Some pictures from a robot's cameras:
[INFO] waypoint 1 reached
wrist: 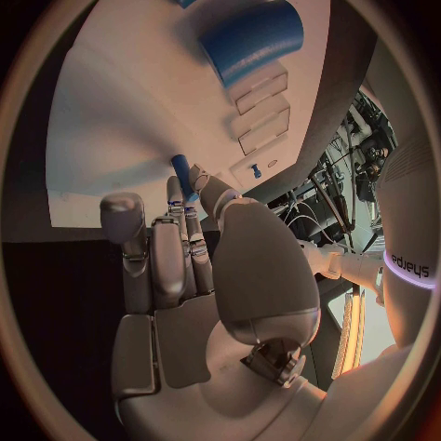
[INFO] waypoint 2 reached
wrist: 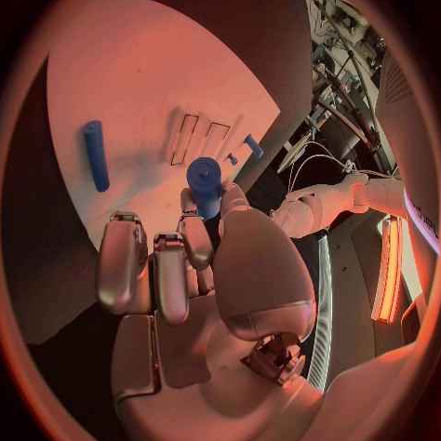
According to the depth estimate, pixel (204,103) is 11.6 cm from the camera.
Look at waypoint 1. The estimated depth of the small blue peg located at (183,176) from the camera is 12.4 cm.
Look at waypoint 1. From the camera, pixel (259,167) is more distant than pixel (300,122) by 7.6 cm.
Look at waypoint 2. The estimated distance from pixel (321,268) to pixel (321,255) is 30.4 cm.
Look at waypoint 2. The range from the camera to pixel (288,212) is 29.5 cm.
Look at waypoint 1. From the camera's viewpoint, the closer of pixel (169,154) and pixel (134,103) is pixel (134,103).
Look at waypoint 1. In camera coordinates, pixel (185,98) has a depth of 8.2 cm.
